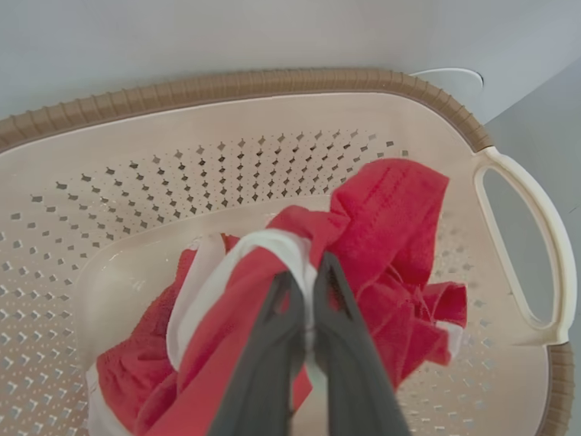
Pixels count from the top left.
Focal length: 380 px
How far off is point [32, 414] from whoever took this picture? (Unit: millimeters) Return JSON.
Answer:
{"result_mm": 216}
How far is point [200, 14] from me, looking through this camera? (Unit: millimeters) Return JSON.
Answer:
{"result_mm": 134}
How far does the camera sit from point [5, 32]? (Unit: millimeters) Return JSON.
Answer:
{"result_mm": 123}
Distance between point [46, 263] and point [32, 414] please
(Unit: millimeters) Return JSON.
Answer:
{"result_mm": 84}
